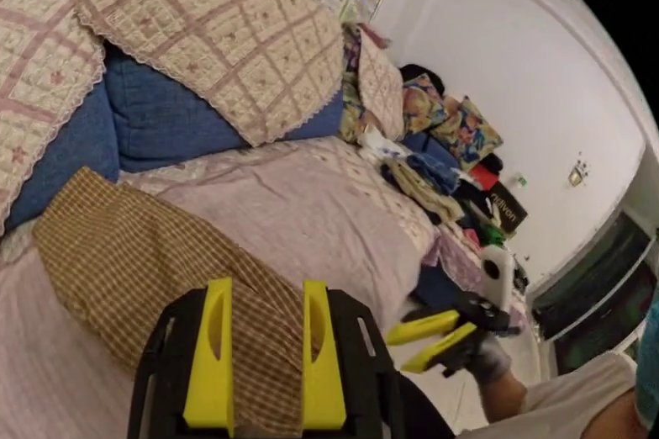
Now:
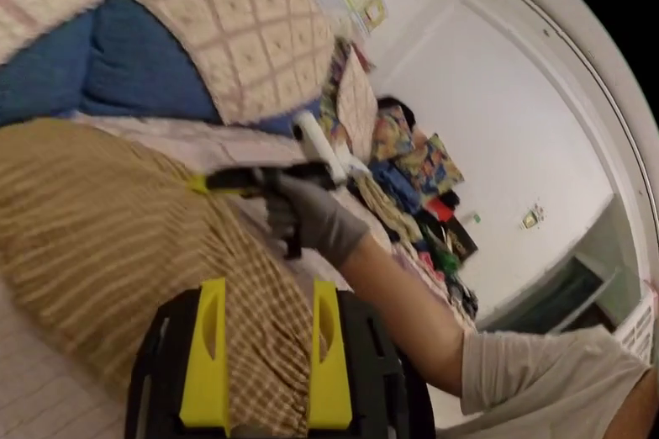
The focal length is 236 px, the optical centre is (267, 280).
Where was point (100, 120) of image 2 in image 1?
[142, 176]
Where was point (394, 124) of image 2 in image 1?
[423, 94]
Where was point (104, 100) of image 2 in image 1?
[142, 158]
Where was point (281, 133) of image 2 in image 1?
[308, 136]
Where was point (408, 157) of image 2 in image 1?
[444, 126]
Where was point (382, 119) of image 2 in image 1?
[409, 91]
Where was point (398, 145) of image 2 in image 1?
[431, 115]
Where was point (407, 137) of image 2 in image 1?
[438, 105]
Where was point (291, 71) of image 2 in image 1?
[306, 78]
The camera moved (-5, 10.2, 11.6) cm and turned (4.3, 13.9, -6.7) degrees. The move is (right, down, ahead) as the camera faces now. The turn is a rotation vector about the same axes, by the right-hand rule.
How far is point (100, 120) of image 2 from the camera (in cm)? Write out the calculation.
Same point in image 1: (142, 176)
Lens distortion: too large to triangulate
Estimated depth ≈ 47.6 cm
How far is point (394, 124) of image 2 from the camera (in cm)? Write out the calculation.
Same point in image 1: (423, 94)
Lens distortion: too large to triangulate
Estimated depth ≈ 205.7 cm
